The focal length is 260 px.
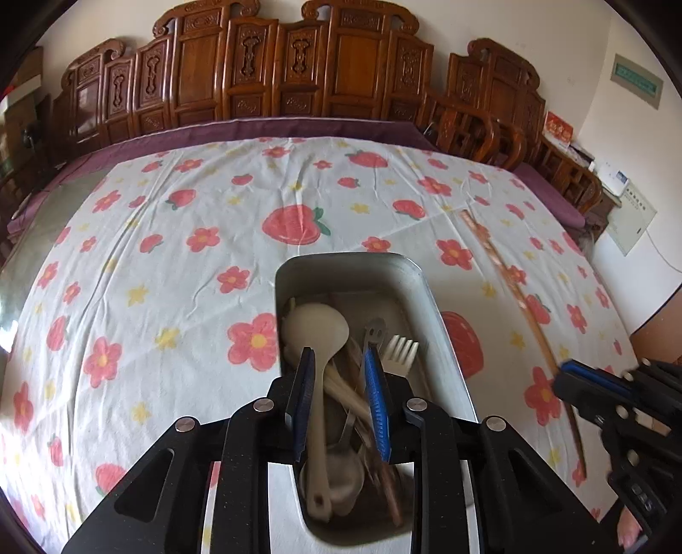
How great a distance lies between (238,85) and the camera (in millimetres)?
795

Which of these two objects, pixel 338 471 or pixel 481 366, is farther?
pixel 481 366

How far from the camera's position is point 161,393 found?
0.170 meters

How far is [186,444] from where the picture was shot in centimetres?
5.6

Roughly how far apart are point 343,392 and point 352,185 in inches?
12.37

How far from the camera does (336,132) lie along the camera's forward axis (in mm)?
820

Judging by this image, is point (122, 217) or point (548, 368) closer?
point (548, 368)

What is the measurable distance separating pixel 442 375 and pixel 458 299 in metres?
0.117

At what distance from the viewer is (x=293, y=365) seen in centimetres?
18.7

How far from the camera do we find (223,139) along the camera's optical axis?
0.730 metres

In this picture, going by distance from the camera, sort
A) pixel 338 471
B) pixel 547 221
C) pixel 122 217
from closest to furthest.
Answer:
1. pixel 338 471
2. pixel 122 217
3. pixel 547 221

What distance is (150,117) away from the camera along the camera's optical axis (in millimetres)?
773

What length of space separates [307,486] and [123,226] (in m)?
0.398

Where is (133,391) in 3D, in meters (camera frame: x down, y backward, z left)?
(0.089, -0.164, 0.182)

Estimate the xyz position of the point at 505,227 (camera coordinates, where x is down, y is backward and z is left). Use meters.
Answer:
(-0.111, -0.390, -0.293)

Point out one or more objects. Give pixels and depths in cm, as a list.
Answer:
- pale fork [401,350]: 20.4 cm
- cream ladle [318,337]: 19.7 cm
- metal tin [354,264]: 22.5 cm
- strawberry-print cloth [171,239]: 27.5 cm
- slotted metal spoon [375,330]: 23.2 cm

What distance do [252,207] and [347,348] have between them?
228mm

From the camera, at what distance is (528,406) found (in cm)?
19.9
